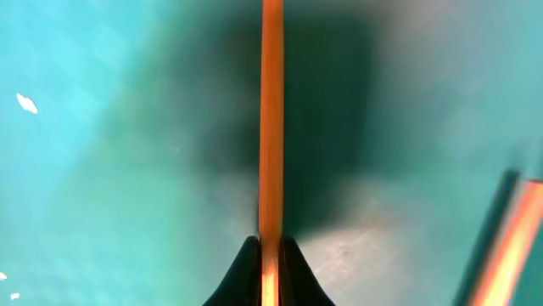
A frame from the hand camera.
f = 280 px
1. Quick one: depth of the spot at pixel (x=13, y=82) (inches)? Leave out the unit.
3.9
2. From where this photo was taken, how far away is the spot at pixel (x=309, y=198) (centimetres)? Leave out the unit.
9.1
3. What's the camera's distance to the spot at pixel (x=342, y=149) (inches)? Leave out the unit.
3.3
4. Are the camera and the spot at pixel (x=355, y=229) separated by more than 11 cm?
No.
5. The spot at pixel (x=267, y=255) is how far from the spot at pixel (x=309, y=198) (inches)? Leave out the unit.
0.9
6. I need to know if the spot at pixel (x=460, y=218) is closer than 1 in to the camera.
No.
